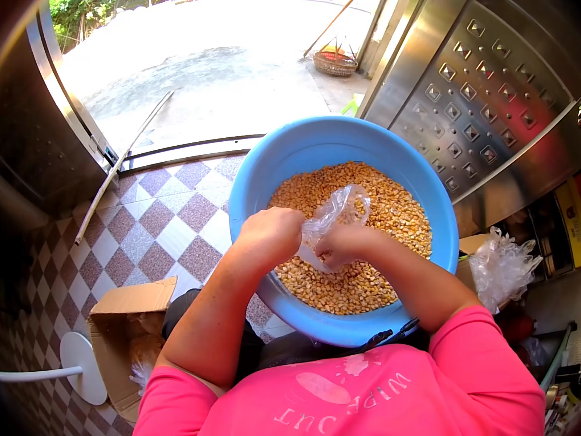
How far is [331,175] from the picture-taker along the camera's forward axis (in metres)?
0.544

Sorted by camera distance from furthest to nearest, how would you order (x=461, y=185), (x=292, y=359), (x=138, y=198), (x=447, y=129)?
(x=138, y=198) → (x=461, y=185) → (x=447, y=129) → (x=292, y=359)

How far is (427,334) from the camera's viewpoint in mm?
295

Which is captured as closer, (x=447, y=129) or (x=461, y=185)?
(x=447, y=129)

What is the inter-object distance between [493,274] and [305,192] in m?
0.568

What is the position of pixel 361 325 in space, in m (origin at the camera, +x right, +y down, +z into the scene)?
(0.110, 0.169, 0.310)

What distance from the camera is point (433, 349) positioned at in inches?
9.02

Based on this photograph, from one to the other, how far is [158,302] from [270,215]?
397mm

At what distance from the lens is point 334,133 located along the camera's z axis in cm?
43.8

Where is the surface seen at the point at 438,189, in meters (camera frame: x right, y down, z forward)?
(0.335, -0.068, 0.424)

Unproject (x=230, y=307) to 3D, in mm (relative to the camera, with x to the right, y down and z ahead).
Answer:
(-75, 109, 250)

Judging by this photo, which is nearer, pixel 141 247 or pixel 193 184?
pixel 141 247

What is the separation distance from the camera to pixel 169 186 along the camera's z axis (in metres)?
0.896

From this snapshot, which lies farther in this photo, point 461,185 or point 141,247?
point 141,247

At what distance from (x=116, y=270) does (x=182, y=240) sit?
0.346 meters

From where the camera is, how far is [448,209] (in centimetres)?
40.4

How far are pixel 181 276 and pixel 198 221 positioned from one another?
22.8cm

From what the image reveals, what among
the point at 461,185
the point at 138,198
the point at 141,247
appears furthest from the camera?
the point at 138,198

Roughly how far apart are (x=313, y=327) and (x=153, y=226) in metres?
0.814

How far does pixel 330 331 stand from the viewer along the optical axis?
0.290m

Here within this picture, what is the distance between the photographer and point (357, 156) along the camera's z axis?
0.522 m

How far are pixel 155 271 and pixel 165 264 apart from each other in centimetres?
5.2

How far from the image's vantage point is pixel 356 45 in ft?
5.335
